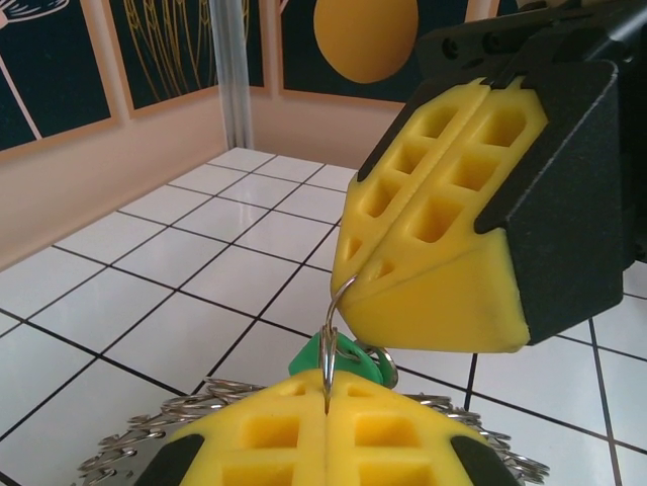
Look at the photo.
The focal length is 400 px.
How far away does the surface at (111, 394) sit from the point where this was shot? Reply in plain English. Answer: 315 mm.
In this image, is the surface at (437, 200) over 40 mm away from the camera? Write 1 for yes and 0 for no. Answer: 1
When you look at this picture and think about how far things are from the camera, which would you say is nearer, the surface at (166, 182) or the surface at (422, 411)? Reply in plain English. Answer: The surface at (422, 411) is nearer.
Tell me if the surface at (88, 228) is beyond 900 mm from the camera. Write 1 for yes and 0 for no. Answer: 0
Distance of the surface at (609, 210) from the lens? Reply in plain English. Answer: Estimated at 82 mm.
